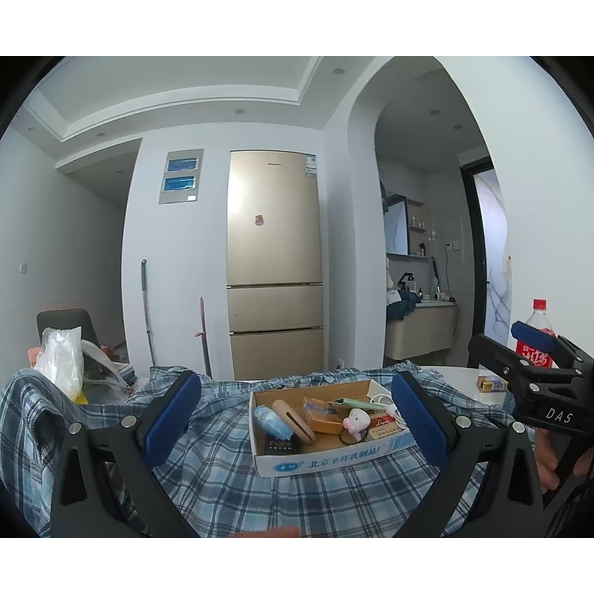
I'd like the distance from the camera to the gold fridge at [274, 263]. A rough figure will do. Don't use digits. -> One hundred twenty-one centimetres.
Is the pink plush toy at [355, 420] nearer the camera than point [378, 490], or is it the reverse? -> Point [378, 490].
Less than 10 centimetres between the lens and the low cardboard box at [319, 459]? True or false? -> False.
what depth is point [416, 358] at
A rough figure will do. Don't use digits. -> One hundred ninety-eight centimetres.
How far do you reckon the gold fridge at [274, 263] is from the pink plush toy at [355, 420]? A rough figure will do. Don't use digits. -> One hundred two centimetres.
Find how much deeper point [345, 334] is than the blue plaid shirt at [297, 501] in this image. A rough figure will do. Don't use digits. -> One hundred forty-two centimetres.
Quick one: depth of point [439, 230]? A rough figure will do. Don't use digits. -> One hundred ninety-five centimetres.
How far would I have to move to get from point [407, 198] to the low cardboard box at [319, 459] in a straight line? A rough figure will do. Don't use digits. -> Two hundred thirty-nine centimetres.
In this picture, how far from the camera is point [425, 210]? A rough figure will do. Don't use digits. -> Two hundred centimetres.
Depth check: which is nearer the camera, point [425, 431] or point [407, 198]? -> Point [425, 431].
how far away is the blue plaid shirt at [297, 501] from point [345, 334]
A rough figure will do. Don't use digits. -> One hundred forty-six centimetres.
